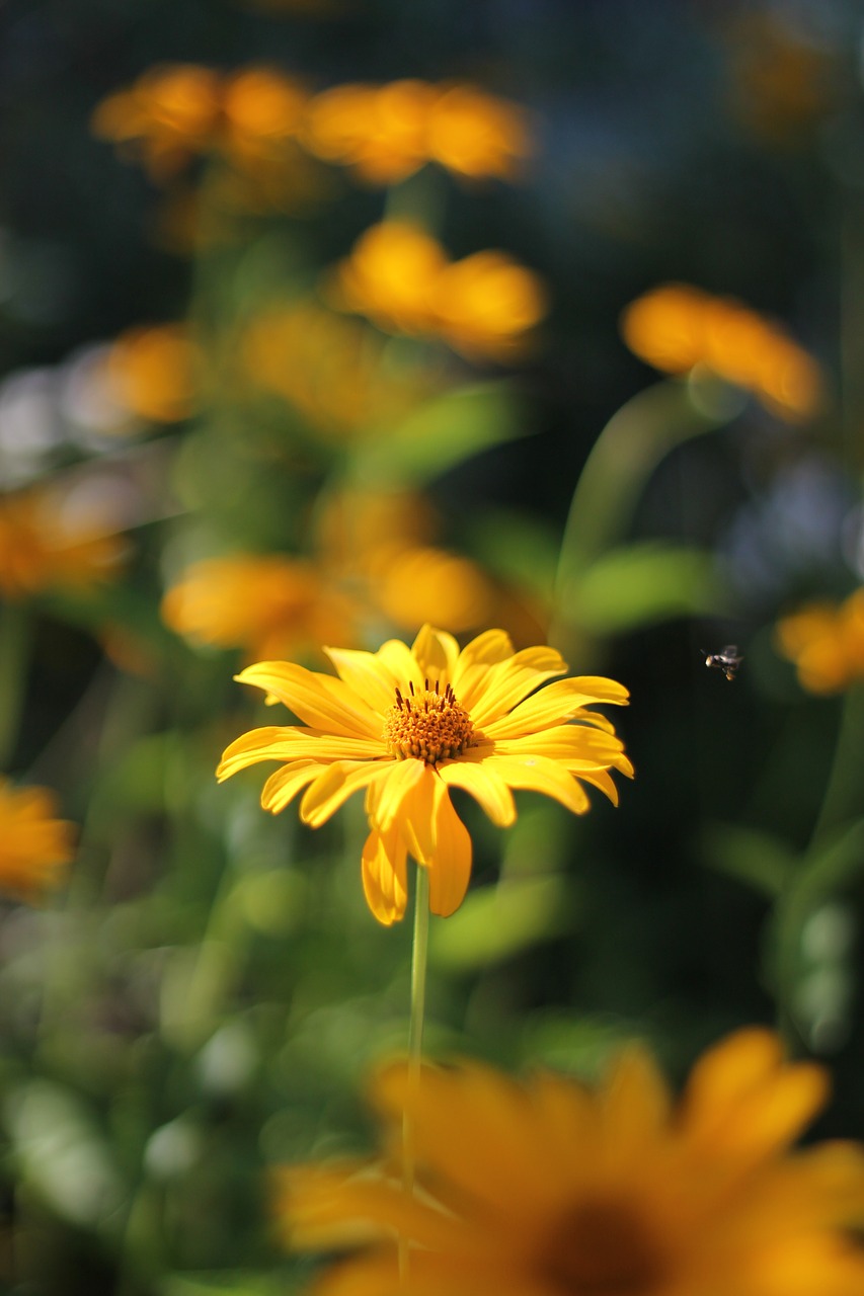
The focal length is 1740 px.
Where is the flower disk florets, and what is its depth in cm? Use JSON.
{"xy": [428, 726], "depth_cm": 30.6}
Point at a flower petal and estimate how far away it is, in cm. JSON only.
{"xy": [557, 705], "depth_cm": 29.7}
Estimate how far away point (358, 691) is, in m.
0.318
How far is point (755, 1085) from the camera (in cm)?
27.1
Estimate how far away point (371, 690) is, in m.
0.319
